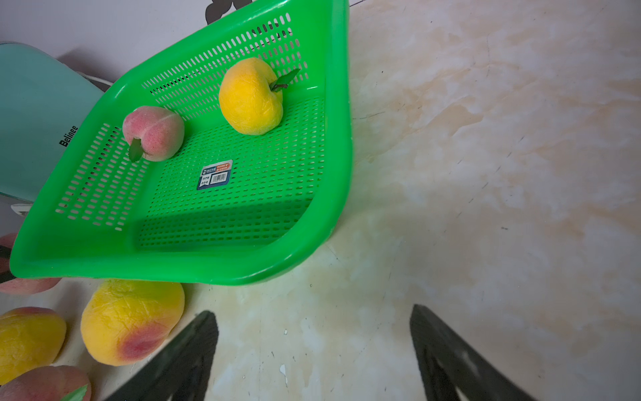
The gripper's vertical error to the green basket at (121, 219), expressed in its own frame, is 8 centimetres down.
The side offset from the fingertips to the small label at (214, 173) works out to 14 centimetres to the left.
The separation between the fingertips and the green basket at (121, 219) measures 35 centimetres.
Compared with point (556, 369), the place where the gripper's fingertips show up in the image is higher.
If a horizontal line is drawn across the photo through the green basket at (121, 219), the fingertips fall below it.
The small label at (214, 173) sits 30 centimetres from the camera.
